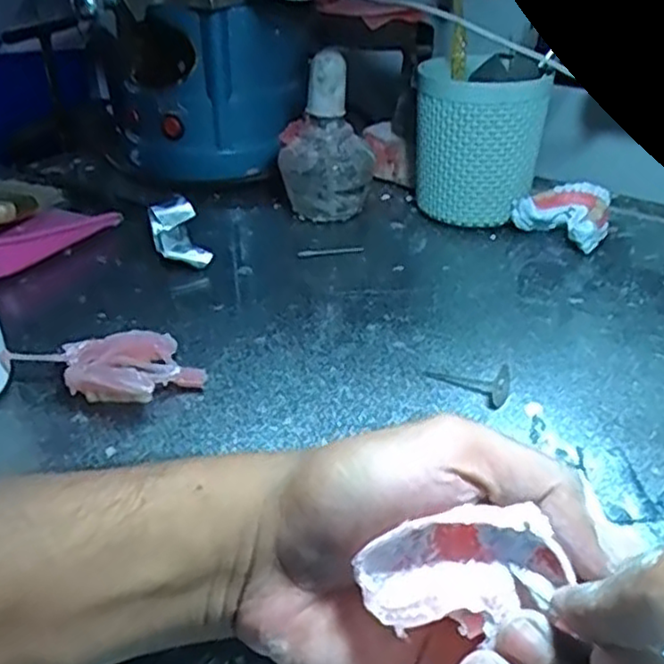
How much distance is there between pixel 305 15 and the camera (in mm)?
577

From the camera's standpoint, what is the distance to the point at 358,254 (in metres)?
0.51

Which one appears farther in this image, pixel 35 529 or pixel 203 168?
pixel 203 168

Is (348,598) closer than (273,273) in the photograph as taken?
Yes

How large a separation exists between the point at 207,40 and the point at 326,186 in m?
0.14

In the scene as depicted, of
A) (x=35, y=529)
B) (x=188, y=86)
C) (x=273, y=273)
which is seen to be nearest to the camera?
(x=35, y=529)

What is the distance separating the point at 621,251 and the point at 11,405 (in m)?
0.41

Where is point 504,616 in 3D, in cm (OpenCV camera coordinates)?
(4.7, 7.8, 19.4)

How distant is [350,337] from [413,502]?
0.717 ft

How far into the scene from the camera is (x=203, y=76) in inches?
21.94

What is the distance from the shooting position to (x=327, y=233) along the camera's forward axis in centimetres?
53.7

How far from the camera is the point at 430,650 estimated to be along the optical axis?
217mm

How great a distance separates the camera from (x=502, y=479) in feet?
0.68

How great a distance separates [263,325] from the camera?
0.42m

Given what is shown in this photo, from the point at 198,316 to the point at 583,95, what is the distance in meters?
0.40

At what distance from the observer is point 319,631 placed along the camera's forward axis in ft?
0.69

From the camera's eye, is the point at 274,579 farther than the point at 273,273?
No

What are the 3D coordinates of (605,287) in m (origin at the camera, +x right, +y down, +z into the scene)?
(0.177, -0.029, 0.460)

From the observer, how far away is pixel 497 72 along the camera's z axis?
0.48m

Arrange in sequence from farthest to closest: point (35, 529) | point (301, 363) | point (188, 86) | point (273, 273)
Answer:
1. point (188, 86)
2. point (273, 273)
3. point (301, 363)
4. point (35, 529)

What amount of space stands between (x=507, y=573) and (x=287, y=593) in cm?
6.5

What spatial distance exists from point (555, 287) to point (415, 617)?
31.3 centimetres

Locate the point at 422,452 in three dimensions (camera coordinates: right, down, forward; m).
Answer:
(0.026, 0.034, 0.203)
